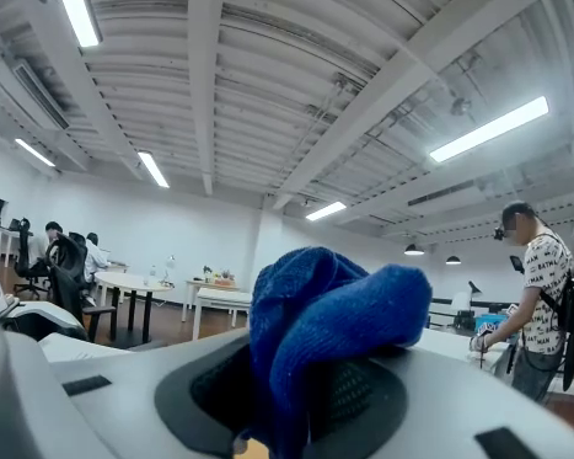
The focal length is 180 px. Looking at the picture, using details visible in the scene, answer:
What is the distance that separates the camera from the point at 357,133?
68.18 inches

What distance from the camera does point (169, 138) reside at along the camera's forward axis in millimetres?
2542

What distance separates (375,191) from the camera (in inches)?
133.97

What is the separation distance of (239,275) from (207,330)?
1383 mm

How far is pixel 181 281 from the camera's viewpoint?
10.951 feet

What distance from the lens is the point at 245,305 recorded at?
2.073 metres

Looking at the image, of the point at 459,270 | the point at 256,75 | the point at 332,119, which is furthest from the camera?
the point at 459,270

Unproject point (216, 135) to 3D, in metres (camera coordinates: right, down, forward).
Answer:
(-1.031, -1.379, 2.476)

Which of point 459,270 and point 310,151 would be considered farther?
point 459,270

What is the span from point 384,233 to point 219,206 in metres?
4.137

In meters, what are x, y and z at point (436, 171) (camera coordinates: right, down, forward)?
(2.250, -0.877, 2.272)

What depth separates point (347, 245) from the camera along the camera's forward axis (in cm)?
446.1

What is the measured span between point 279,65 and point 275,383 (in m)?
2.061

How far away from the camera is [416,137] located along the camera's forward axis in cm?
190.3

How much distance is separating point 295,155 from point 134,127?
2646 mm

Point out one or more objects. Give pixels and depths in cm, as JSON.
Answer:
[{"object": "cloth", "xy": [318, 319], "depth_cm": 7.0}]

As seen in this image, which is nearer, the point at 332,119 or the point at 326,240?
the point at 332,119

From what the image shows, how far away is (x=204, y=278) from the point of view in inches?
128.57
